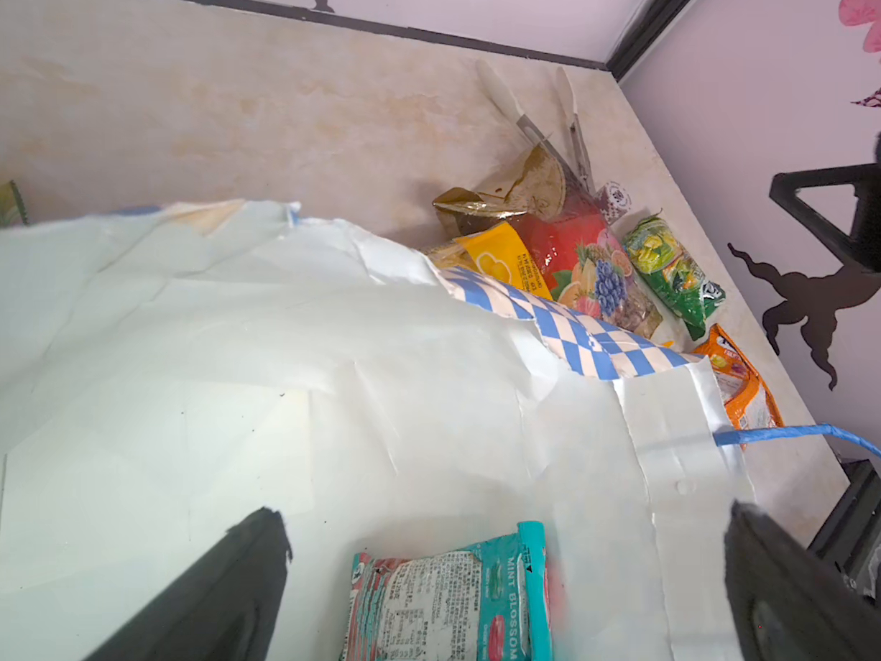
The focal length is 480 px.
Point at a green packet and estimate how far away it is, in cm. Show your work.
Pixel: (662, 260)
Edges: (634, 227), (708, 315)
Apparent size = sqrt((708 - 634)**2 + (315 - 227)**2) = 115 px
Physical size ~ 13.5 cm
Distance = focal length * physical size / apparent size = 480 * 13.5 / 115 = 56.3 cm
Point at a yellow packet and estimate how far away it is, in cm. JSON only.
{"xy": [490, 251], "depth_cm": 40.2}
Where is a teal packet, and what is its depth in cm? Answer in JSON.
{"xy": [447, 637], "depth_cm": 26.1}
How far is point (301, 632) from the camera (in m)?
0.286
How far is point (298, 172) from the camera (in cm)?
43.1
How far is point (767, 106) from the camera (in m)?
0.746
